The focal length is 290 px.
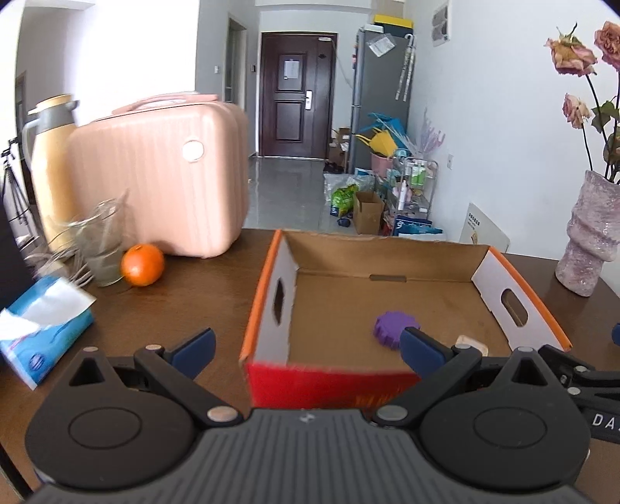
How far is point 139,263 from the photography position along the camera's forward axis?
1.147 feet

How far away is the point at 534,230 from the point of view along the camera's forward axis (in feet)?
2.706

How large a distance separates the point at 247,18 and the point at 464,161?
3563mm

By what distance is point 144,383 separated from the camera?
0.263ft

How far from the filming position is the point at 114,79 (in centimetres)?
197.9

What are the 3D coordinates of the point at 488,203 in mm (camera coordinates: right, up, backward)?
(850, 259, -1163)

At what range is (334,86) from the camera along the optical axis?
390.8 centimetres

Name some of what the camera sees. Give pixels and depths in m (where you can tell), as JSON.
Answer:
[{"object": "open cardboard box", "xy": [267, 294], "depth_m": 0.280}, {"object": "tissue pack", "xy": [39, 325]}, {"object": "pink suitcase", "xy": [162, 174], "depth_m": 0.356}, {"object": "glass", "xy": [103, 244]}, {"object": "thermos", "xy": [46, 154]}]

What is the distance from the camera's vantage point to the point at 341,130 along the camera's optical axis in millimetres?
3845

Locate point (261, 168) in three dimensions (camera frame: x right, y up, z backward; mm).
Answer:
(-679, 1291, -3984)

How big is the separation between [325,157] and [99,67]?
3.568 m

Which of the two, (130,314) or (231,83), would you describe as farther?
(231,83)

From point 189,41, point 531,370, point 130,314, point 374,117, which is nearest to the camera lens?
point 531,370

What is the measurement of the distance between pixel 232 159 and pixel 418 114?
2.434 m

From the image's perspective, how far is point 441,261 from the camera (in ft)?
1.332

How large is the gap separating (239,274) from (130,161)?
235mm

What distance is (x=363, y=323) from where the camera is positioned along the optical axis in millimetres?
342

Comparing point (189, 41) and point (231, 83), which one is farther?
point (231, 83)
